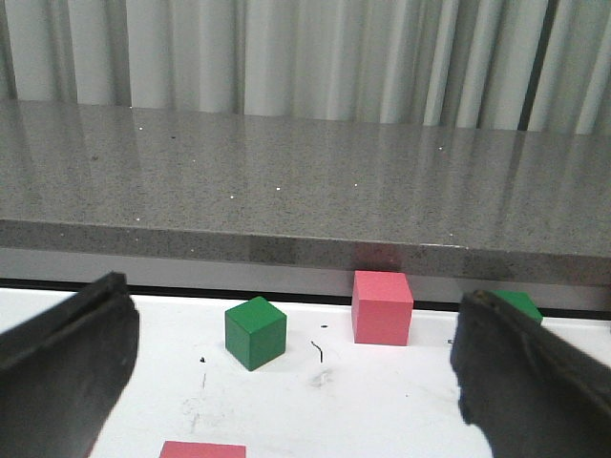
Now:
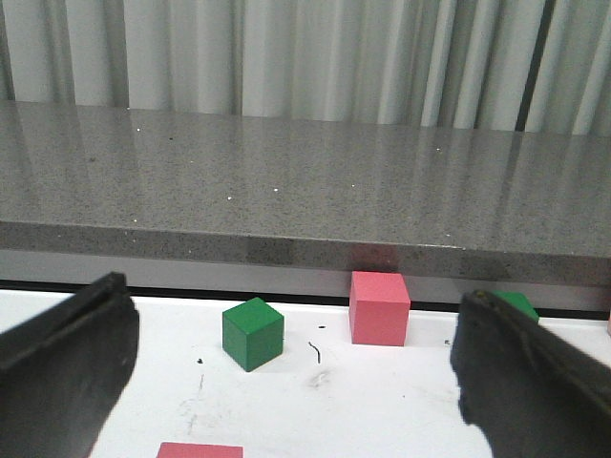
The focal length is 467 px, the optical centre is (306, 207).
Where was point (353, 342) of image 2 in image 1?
[356, 341]
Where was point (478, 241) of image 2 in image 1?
[481, 241]
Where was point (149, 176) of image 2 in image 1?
[151, 175]
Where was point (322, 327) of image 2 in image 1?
[324, 327]
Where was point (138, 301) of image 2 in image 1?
[139, 300]
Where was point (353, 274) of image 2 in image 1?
[356, 273]
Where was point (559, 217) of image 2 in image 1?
[563, 216]
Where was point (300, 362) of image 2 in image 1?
[302, 361]
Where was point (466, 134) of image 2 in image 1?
[468, 133]
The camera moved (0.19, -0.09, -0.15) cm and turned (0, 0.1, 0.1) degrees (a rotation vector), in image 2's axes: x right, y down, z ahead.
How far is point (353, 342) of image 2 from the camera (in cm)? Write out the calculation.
Same point in image 1: (356, 341)
Lens distortion: small
With the camera's turn undone = (356, 341) rotated by (0, -0.1, -0.1) degrees = (355, 341)
Parallax in x = 355 - 353 = 2 px, too small to triangulate
Depth by eye ≈ 53.5 cm
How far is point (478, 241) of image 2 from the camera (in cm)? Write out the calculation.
Same point in image 1: (481, 241)
Lens distortion: small
With the camera's turn undone = (481, 241) rotated by (0, -0.1, -0.1) degrees = (480, 241)
Parallax in x = 480 - 478 = 2 px, too small to triangulate
Depth by eye ≈ 57.8 cm
